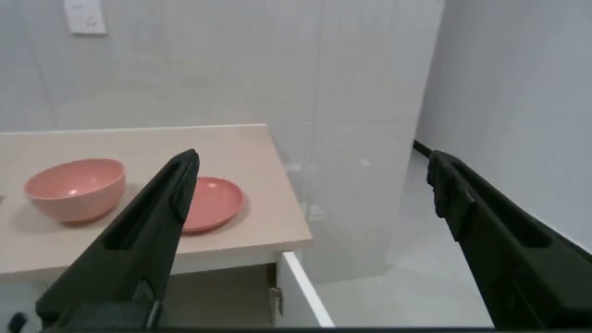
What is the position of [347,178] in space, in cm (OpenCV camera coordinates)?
(22.2, 4.6, 120.4)

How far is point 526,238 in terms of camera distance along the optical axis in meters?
0.081

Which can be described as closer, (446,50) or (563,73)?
(563,73)

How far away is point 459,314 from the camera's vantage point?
118.6 cm

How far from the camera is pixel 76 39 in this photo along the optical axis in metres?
0.779

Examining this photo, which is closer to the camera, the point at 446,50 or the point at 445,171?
the point at 445,171

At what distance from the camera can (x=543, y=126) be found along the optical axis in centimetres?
143.8

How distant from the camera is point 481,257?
3.43 inches

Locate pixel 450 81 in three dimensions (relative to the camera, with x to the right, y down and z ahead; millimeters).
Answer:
(1050, -570, 1968)

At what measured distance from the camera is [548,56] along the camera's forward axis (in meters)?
1.372

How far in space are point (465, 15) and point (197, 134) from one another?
1802 millimetres

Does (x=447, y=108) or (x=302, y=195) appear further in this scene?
(x=447, y=108)

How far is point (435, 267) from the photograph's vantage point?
4.532 feet

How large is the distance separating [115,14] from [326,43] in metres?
0.582

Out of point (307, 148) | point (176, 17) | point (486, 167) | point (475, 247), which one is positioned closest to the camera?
point (475, 247)

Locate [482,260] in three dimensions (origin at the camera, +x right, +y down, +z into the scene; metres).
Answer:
(0.056, 0.027, 0.087)

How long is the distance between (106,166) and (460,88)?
201.6 centimetres

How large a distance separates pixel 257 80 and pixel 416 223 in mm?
1199

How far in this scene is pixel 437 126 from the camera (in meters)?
2.132

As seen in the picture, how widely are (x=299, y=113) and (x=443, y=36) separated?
1.551 meters

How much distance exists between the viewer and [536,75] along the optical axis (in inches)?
56.34

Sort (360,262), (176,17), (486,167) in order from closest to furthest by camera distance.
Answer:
(176,17) < (360,262) < (486,167)

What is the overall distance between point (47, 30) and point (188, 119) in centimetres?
40.3
